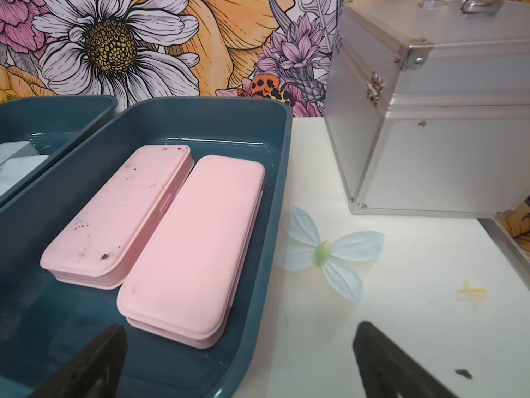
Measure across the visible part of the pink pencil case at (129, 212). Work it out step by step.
True span ≈ 20.0 cm
Endpoints: (68, 282), (188, 147)
Span in pixels = sqrt((188 - 68)^2 + (282 - 147)^2) = 181 px
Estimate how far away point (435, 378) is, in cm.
16.3
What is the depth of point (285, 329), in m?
0.19
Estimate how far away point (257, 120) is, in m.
0.36
